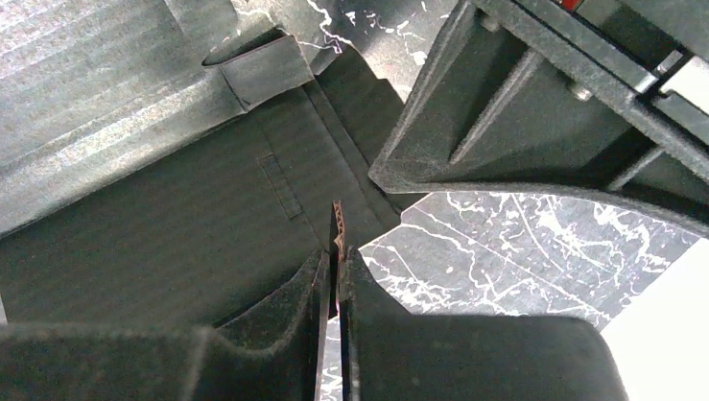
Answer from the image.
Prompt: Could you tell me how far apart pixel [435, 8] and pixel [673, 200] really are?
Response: I'd say 138 millimeters.

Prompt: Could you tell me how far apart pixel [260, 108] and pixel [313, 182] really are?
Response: I'd say 44 millimeters.

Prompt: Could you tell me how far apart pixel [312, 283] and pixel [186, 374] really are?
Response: I'd say 71 millimeters.

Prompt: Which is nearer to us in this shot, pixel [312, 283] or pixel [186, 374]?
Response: Pixel [186, 374] sits closer.

